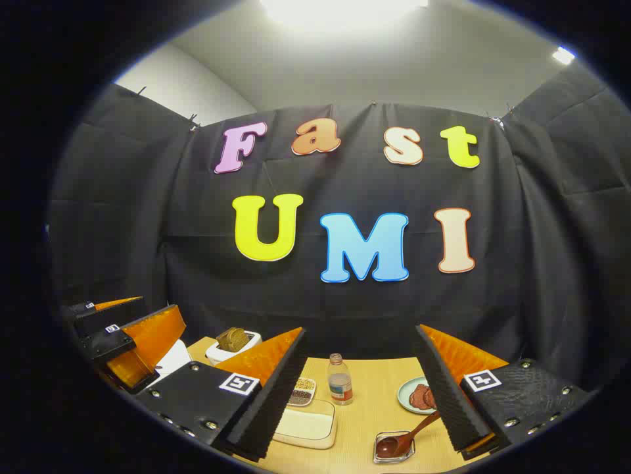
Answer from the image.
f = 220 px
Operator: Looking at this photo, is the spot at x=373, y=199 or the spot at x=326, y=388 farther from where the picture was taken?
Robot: The spot at x=373, y=199.
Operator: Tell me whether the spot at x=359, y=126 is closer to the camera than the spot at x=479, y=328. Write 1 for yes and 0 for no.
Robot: 0
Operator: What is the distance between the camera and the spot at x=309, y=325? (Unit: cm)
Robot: 84.2 centimeters.
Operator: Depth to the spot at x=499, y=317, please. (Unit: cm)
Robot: 61.3 centimeters.
